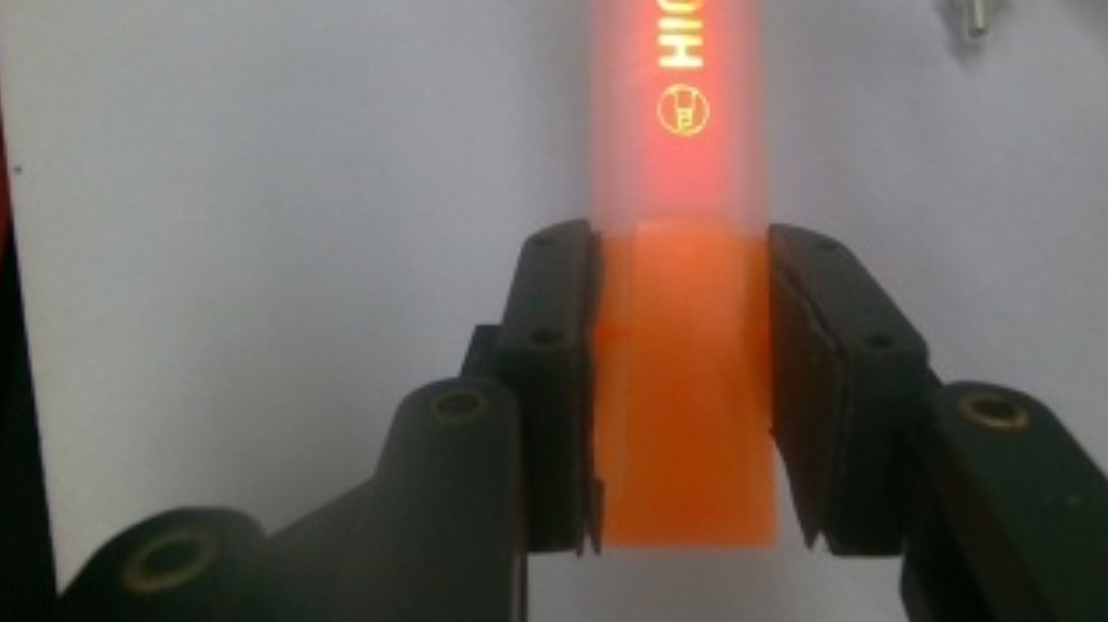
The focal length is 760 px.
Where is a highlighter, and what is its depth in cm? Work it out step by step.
Location: (679, 340)
Endpoints: (594, 186), (762, 180)
Apparent span = sqrt((762 - 594)^2 + (186 - 180)^2) = 168 px
Real span: about 1.9 cm
Distance = focal length * real span / apparent span = 760 * 1.9 / 168 = 8.6 cm
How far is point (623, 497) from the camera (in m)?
0.08
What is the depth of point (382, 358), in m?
0.15
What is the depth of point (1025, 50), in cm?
16.5
